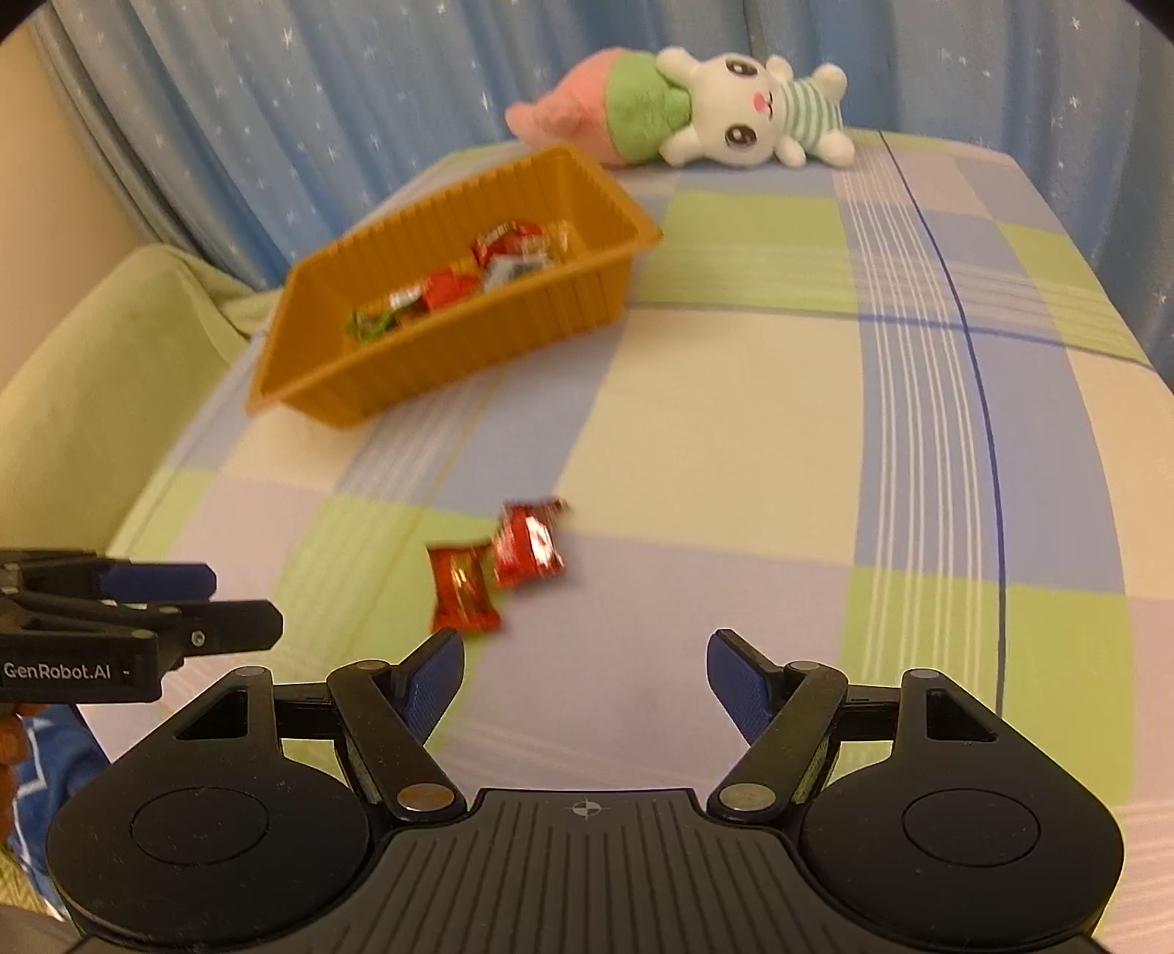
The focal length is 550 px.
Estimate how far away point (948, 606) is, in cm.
19.2
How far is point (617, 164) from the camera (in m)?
0.486
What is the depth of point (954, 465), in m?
0.227
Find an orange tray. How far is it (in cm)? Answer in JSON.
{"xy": [299, 352], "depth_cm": 36.2}
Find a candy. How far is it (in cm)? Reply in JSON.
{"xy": [462, 594], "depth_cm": 23.8}
